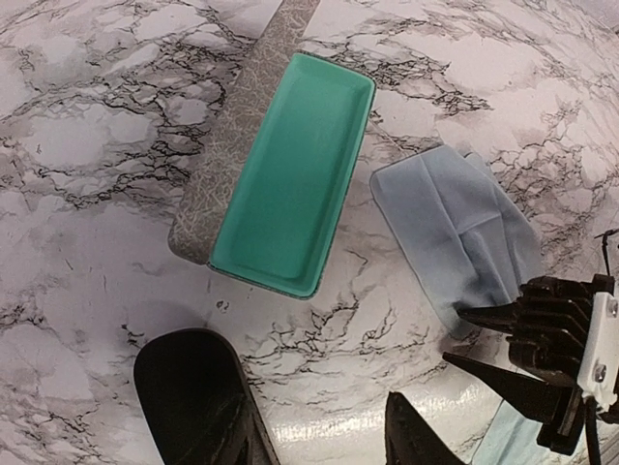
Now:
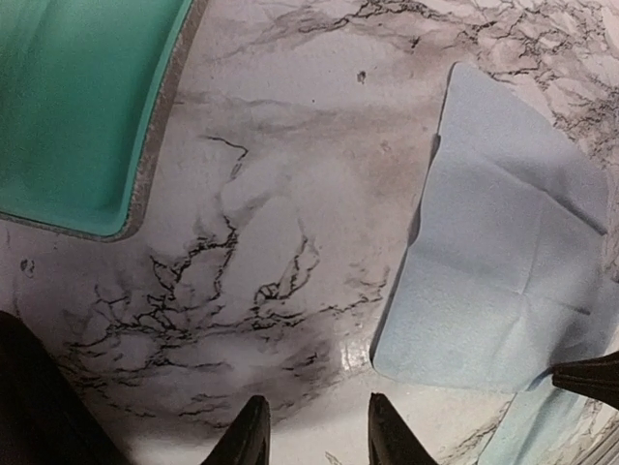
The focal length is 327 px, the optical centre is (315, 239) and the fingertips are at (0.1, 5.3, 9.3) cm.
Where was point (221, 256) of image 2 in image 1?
[349, 313]
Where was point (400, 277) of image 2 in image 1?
[434, 332]
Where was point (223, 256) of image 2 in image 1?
[350, 314]
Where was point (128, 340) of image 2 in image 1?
[286, 356]
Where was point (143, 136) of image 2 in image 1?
[331, 237]
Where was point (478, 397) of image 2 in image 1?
[474, 411]
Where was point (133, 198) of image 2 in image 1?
[322, 274]
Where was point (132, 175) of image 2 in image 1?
[322, 261]
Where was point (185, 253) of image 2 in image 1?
[330, 310]
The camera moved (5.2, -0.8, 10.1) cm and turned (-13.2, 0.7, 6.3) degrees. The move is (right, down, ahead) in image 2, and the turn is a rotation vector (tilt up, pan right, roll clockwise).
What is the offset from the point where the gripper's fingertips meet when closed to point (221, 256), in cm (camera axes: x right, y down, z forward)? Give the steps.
Match in image 1: (349, 313)
Lens distortion: small
Corrected for the turn = (349, 313) rotated by (13.2, -0.7, -6.3) degrees = (348, 233)
Shift in x = 348 - 221 = 127 px
Pixels from centre = 348 - 315 = 33 px
Depth = (focal length * move right - pixels from centre * move ahead) / shift = (327 * 5.2 - 33 * 10.1) / 127 = (1700.4 - 333.3) / 127 = 1367.1 / 127 = 10.8 cm
Right of the camera = (x - centre x) * depth / focal length = (221 - 315) * 10.8 / 327 = -3.1 cm
Down from the camera = (y - centre y) * depth / focal length = (256 - 239) * 10.8 / 327 = 0.6 cm
Offset = (right, down, depth) - fingertips = (-3.1, 0.6, 10.8) - (0.1, 5.3, 9.3) = (-3.2, -4.7, 1.5) cm
Between the fingers? no
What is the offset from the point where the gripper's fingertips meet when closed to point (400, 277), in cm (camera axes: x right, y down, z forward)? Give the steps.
Match in image 1: (434, 332)
Lens distortion: too large to triangulate
Estimated depth ~ 11.7 cm
Right of the camera = (x - centre x) * depth / focal length = (400 - 315) * 11.7 / 327 = 3.0 cm
Down from the camera = (y - centre y) * depth / focal length = (277 - 239) * 11.7 / 327 = 1.4 cm
Offset = (right, down, depth) - fingertips = (3.0, 1.4, 11.7) - (0.1, 5.3, 9.3) = (2.9, -3.9, 2.4) cm
Between the fingers? no
